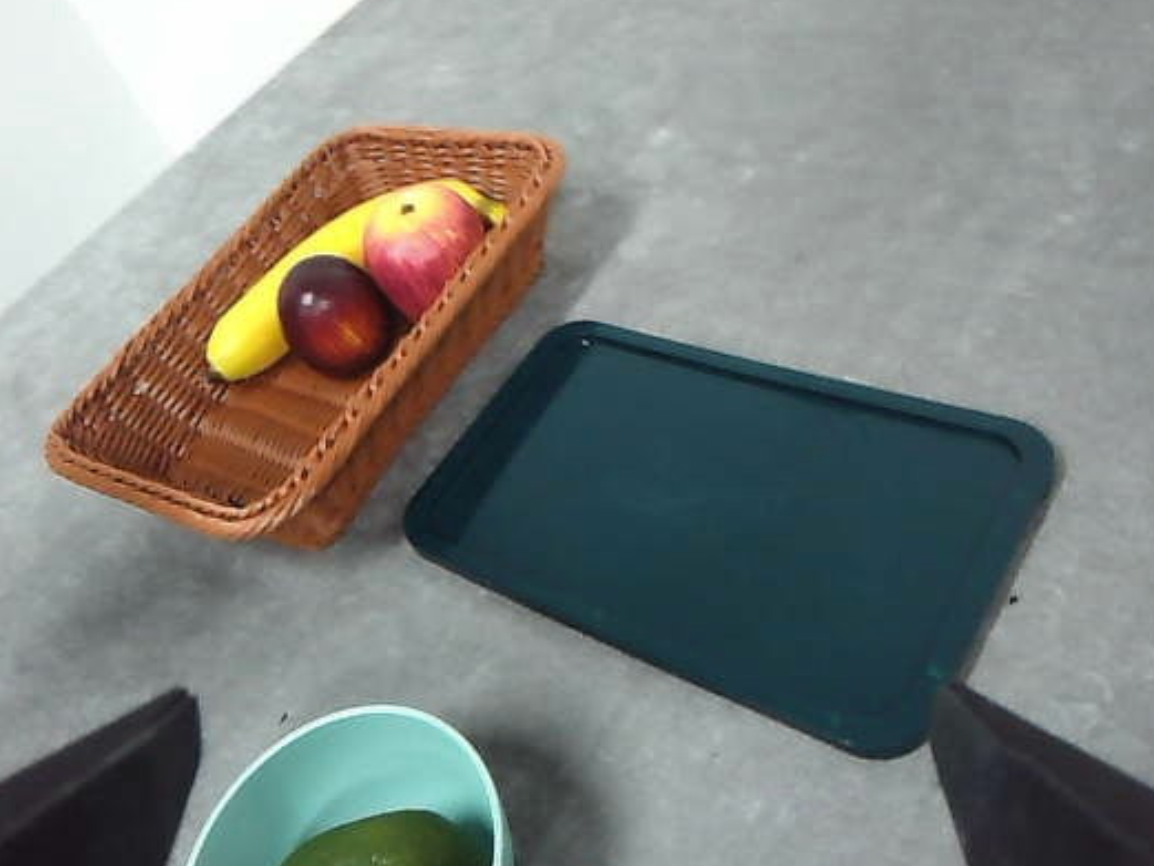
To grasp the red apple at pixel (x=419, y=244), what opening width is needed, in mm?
approx. 67 mm
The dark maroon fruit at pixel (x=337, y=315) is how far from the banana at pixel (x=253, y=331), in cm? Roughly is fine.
approx. 6 cm
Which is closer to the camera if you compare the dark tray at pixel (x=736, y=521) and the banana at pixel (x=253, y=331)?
the dark tray
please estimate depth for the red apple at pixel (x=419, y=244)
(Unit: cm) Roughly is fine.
approx. 53 cm
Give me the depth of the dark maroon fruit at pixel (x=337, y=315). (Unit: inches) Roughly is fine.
approx. 21 in
